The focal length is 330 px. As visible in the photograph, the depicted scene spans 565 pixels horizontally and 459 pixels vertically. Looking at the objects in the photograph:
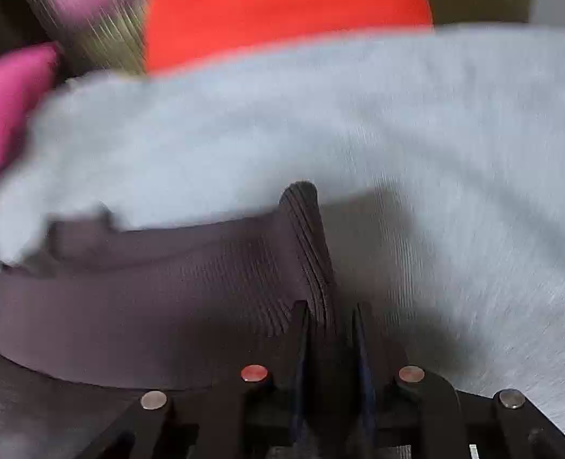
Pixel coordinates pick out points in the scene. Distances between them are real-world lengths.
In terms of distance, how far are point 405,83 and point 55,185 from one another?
37.1 centimetres

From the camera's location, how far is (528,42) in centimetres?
21.1

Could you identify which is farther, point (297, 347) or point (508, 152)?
point (508, 152)

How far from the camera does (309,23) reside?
12.69 inches

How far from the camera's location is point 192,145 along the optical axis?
270mm

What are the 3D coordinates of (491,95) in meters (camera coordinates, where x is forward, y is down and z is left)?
(0.194, -0.099, -0.149)

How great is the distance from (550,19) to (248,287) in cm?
70.8

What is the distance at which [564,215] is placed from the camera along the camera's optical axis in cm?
13.4

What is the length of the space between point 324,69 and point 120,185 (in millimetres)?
209

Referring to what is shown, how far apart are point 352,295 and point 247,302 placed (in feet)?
0.166

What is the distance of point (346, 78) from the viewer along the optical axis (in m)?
0.249

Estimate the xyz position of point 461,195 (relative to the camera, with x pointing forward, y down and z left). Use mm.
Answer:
(164, -18, -98)

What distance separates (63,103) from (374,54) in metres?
0.373

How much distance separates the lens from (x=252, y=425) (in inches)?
2.59

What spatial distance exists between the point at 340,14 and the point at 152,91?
0.747 ft

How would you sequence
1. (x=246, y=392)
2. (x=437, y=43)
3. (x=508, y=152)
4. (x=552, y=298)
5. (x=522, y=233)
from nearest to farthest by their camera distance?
1. (x=246, y=392)
2. (x=552, y=298)
3. (x=522, y=233)
4. (x=508, y=152)
5. (x=437, y=43)

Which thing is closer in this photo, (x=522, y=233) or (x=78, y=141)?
(x=522, y=233)

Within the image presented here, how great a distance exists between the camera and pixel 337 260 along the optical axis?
171mm

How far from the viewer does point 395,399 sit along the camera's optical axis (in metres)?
0.070

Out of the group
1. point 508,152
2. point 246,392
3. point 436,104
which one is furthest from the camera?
point 436,104

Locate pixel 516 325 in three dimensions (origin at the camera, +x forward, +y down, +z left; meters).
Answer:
(0.120, 0.046, -0.105)

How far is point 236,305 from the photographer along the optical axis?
15.3 cm
